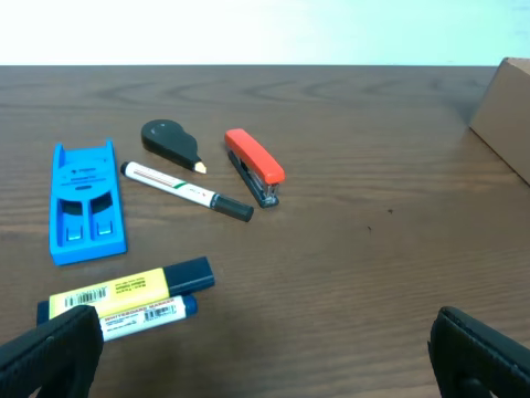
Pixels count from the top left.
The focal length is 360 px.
Which side of the gripper, right or left, faces toward the yellow highlighter at pixel (x=124, y=293) in the camera image? Format: JSON
Answer:
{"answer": "left"}
Pushed sideways the long way to the frame's border, which border does the blue case at pixel (x=87, y=232) hit, right or left? Format: JSON
Answer:
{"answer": "right"}
In normalised coordinates running from -1 at the left edge to +1 at the right edge, is the yellow highlighter at pixel (x=124, y=293)'s horizontal coordinate positive or negative? Format: JSON
Answer:
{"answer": "negative"}
